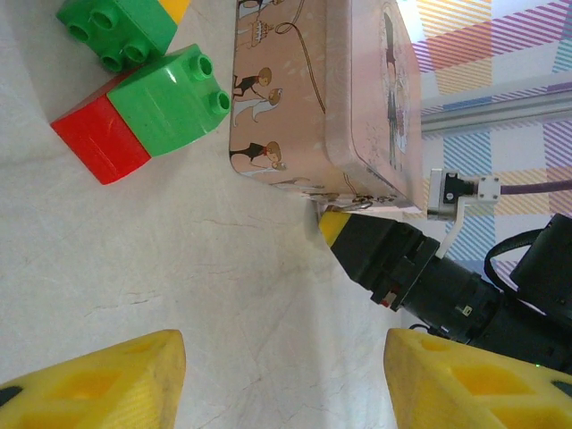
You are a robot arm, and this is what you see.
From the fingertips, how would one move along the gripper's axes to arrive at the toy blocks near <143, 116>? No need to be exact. left 6 centimetres, then up 5 centimetres, then forward 8 centimetres
